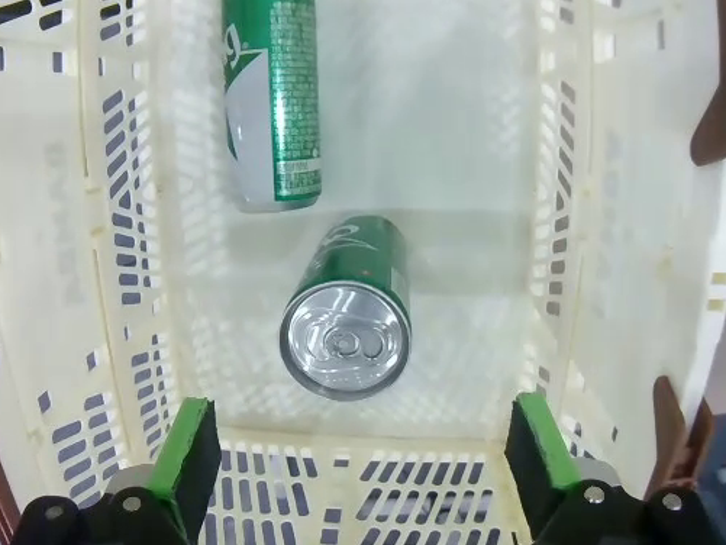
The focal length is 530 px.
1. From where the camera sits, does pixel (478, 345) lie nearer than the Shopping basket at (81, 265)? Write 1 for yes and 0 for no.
0
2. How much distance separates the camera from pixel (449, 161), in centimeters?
That's 30.4 centimeters.
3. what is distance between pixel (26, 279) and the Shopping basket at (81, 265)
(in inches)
It comes to 1.7 inches.
